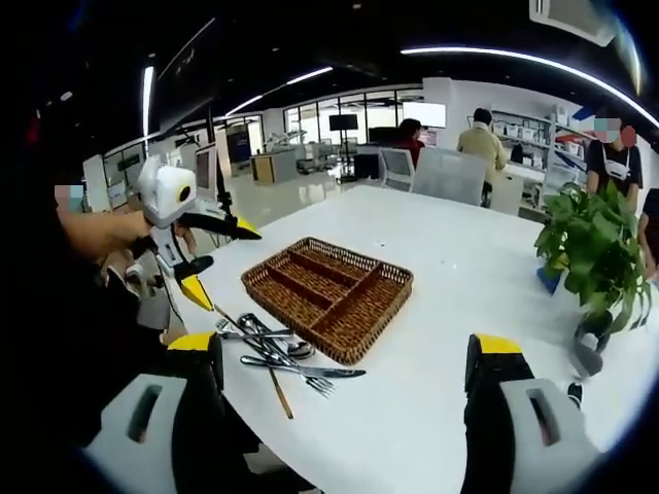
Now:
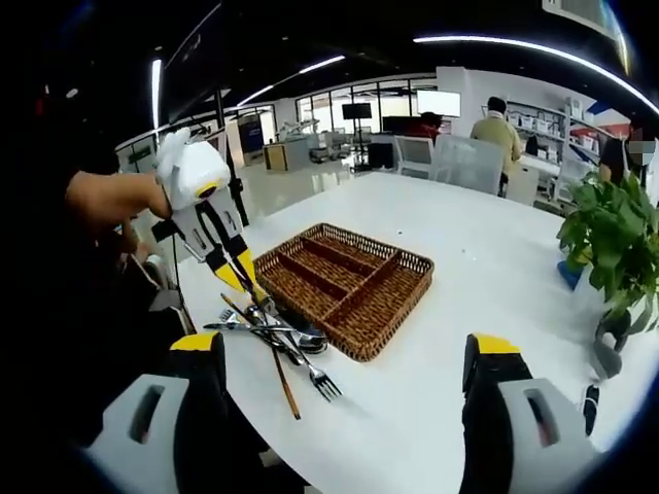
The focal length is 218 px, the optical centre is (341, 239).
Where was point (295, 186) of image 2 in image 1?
[282, 198]
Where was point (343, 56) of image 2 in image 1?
[331, 67]
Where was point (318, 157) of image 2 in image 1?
[305, 169]
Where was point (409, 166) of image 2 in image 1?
[393, 177]
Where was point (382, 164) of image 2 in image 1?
[368, 174]
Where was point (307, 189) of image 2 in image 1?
[294, 201]
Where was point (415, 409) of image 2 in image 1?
[398, 407]
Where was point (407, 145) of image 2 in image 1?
[392, 157]
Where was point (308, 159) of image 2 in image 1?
[295, 170]
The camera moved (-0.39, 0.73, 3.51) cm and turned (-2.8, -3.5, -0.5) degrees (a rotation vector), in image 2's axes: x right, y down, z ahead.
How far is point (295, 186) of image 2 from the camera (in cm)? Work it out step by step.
Same point in image 1: (282, 198)
Lens distortion: small
With the camera's turn undone = (282, 198) rotated by (2.8, 3.5, 0.5) degrees = (296, 187)
Disparity in x = 296 - 295 = 1 px, too small to triangulate
Estimated depth: about 420.6 cm
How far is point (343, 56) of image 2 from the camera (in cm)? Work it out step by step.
Same point in image 1: (331, 67)
Lens distortion: too large to triangulate
Estimated depth: about 343.7 cm
